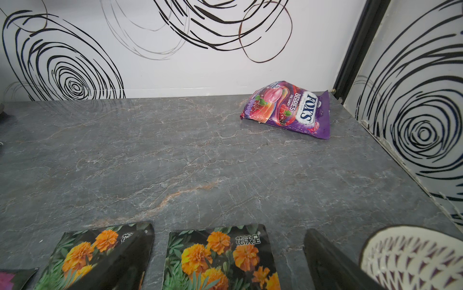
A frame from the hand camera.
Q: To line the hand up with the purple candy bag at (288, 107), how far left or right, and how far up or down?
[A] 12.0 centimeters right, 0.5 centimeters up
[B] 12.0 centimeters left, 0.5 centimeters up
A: A
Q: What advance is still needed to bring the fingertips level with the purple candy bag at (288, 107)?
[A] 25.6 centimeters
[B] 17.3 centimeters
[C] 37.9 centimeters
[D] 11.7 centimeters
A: A
